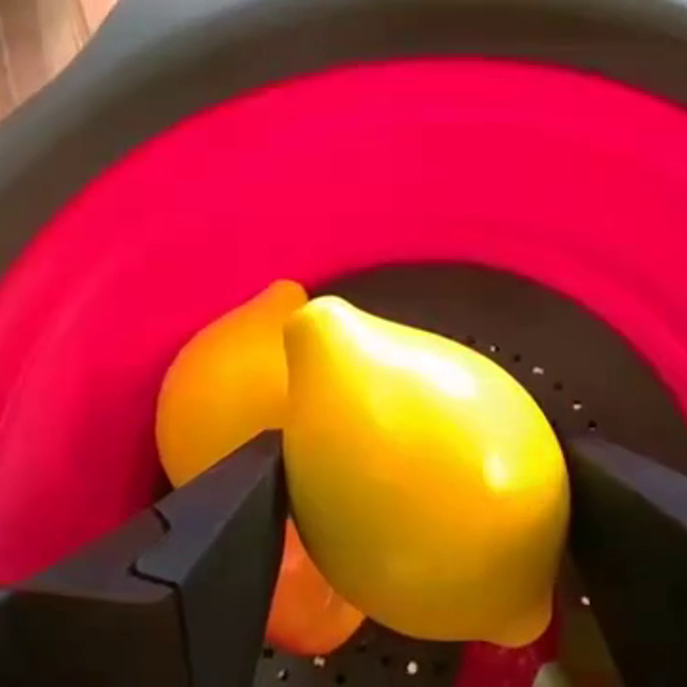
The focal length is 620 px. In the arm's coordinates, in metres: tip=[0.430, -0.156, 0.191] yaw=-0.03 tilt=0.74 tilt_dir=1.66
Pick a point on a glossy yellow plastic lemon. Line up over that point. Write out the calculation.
Glossy yellow plastic lemon: at (416, 476)
Going straight down, the gripper lands at: (435, 451)
Error right in the image ≈ -0.003 m
Error up in the image ≈ -0.007 m
Image right, in the arm's axes = (cos(yaw), sin(yaw)) = (cos(-0.03), sin(-0.03)) = (1.000, -0.030)
Image up, in the arm's axes = (-sin(yaw), cos(yaw)) = (0.030, 1.000)
Move = error right × image right + error up × image up = -0.003 × (1.000, -0.030) + (-0.007) × (0.030, 1.000) = (-0.003, -0.007) m
Goal = tip + move = (0.430, -0.156) + (-0.003, -0.007) = (0.427, -0.163) m
Distance to move = √((-0.003)² + (-0.007)²) = 0.008 m
Lined up already (within 0.02 m)? 0.008 < 0.02, so yes
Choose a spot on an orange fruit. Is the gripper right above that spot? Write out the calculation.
Orange fruit: at (218, 390)
Going straight down, the gripper lands at: (435, 451)
Error right in the image ≈ -0.046 m
Error up in the image ≈ 0.017 m
Image right, in the arm's axes = (cos(yaw), sin(yaw)) = (cos(-0.03), sin(-0.03)) = (1.000, -0.030)
Image up, in the arm's axes = (-sin(yaw), cos(yaw)) = (0.030, 1.000)
Move = error right × image right + error up × image up = -0.046 × (1.000, -0.030) + 0.017 × (0.030, 1.000) = (-0.045, 0.018) m
Goal = tip + move = (0.430, -0.156) + (-0.045, 0.018) = (0.385, -0.138) m
Distance to move = √((-0.045)² + 0.018²) = 0.048 m
Lined up (within 0.02 m)? 0.048 ≥ 0.02, so no
